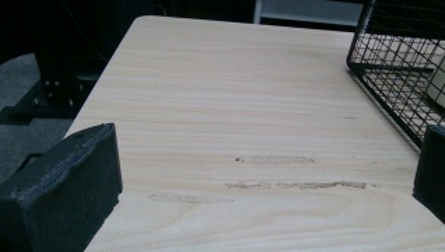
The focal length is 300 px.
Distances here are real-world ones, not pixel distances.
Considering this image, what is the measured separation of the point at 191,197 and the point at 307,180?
80 mm

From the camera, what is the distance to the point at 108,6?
131.6 cm

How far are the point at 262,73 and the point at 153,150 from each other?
17.1 cm

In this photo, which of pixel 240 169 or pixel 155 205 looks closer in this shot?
pixel 155 205

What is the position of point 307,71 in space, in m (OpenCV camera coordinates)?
(0.102, -0.065, 0.356)

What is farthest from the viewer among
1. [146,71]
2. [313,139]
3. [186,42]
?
[186,42]

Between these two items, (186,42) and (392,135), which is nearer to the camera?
(392,135)

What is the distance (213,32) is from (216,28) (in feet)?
0.068

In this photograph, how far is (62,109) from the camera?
4.535 feet

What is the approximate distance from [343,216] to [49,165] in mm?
170

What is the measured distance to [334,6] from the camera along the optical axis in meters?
1.932

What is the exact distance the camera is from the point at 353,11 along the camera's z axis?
1.883m

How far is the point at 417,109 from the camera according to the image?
0.971 feet

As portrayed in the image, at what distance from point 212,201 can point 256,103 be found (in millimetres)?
127

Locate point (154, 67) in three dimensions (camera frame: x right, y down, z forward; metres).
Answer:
(-0.074, -0.064, 0.336)

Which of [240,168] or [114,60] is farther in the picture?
[114,60]

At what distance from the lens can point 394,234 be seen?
175 mm

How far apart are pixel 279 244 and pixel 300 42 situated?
34.0cm

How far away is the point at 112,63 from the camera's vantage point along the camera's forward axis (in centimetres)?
33.8

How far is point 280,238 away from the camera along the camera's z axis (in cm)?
17.0

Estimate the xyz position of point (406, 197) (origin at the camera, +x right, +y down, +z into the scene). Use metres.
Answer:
(0.125, 0.049, 0.200)

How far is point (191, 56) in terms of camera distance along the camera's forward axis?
1.206 ft

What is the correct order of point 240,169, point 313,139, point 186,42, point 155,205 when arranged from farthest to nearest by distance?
point 186,42 > point 313,139 > point 240,169 > point 155,205
